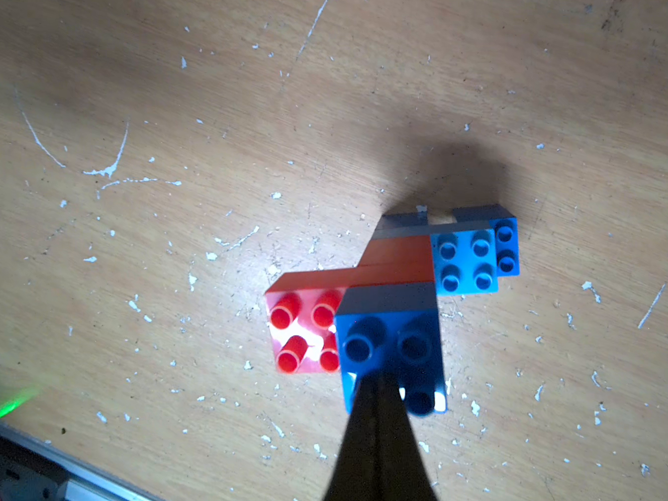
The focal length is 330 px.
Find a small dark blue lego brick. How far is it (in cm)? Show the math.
Pixel: (386, 318)
Endpoints: (340, 356), (440, 346)
Apparent size = √((440 - 340)² + (356 - 346)²) = 100 px
Real size ≈ 2.7 cm
Depth = focal length × real size / apparent size = 330 × 2.7 / 100 = 8.9 cm
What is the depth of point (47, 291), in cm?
27.9
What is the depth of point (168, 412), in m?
0.28
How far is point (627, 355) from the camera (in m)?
0.22
